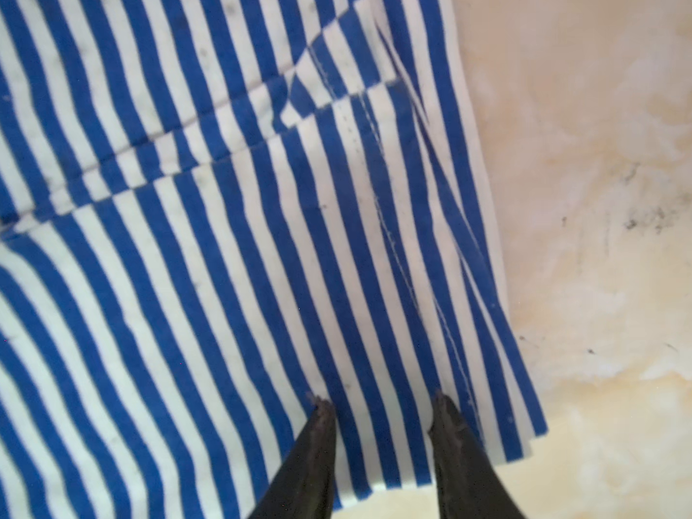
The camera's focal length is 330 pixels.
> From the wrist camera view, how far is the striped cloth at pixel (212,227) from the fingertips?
6.9 cm.
